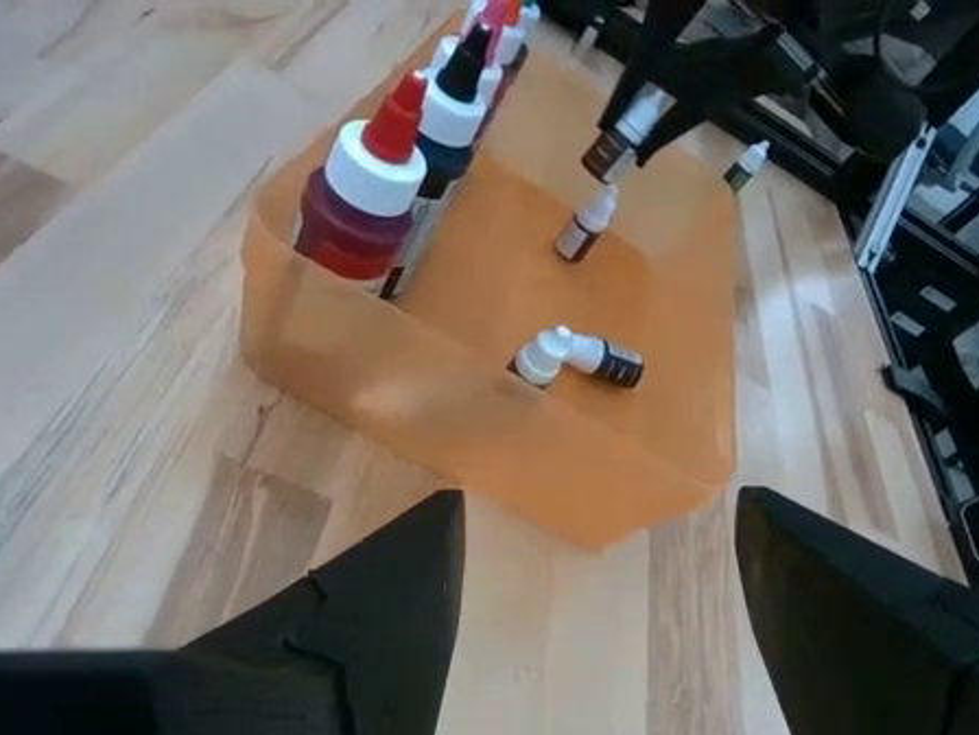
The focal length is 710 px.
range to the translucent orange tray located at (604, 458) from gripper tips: 132 mm
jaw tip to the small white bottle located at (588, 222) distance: 304 mm
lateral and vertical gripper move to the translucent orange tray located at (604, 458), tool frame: right by 10 mm / down by 46 mm
